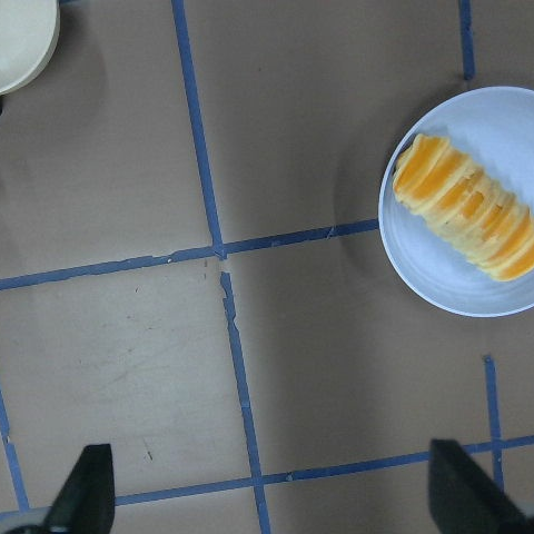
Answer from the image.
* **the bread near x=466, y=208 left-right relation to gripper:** right
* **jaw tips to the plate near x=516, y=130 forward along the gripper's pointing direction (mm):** 318
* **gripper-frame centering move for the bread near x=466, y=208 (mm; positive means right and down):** 185, -77
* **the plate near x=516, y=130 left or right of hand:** right
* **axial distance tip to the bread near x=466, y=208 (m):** 0.280
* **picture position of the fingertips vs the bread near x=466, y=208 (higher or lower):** lower
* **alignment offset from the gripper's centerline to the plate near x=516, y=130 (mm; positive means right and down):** 243, -146
